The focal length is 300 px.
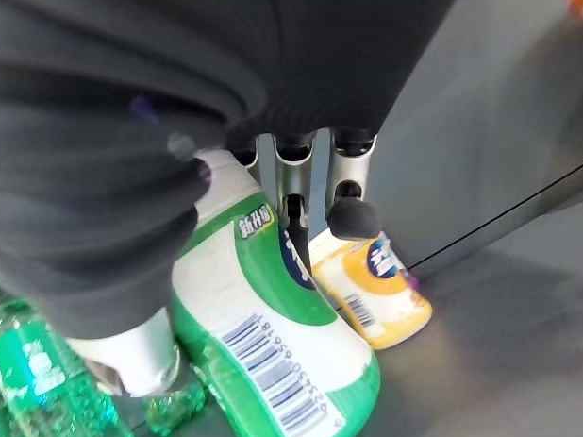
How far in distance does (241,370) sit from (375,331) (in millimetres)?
161

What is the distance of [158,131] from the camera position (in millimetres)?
52

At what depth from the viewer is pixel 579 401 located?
10.0 centimetres

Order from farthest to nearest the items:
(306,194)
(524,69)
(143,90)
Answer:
(524,69), (306,194), (143,90)

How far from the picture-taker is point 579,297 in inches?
6.50

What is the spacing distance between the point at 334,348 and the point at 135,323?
0.06m

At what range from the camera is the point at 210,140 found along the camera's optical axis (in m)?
0.06

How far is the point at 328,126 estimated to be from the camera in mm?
87

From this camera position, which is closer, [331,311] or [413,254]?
[331,311]

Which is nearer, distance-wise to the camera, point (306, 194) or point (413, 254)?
point (306, 194)

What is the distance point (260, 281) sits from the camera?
8.7cm

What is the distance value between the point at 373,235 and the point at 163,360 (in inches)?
3.76

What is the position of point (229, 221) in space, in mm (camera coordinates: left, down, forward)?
(18, 1, 87)

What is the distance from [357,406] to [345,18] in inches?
3.70

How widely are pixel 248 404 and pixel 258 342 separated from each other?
0.02 m

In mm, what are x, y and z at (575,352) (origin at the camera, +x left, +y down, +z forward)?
(-117, 55, 125)

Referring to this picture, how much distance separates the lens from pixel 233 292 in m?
0.08

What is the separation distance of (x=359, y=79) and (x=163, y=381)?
8.8 cm

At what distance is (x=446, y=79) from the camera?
301 mm

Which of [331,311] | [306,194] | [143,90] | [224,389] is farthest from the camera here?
[306,194]

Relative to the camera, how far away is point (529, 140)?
0.962 ft

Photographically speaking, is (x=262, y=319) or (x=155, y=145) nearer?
(x=155, y=145)

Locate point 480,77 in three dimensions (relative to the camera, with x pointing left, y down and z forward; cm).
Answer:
(-17.6, -13.1, 29.5)
